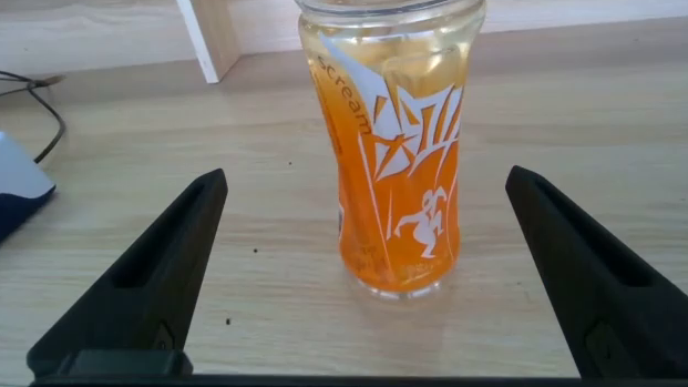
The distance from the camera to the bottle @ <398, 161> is 146 millimeters.
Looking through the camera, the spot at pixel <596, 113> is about 339 millimeters away.
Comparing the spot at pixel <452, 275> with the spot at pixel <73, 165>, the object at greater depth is the spot at pixel <73, 165>.
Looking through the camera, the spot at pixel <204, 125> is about 425 millimeters away.
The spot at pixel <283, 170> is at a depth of 336 millimeters.
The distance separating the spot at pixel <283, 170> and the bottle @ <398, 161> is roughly 206 millimeters.
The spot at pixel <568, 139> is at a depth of 315 millimeters.
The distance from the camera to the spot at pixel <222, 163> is 357 millimeters.
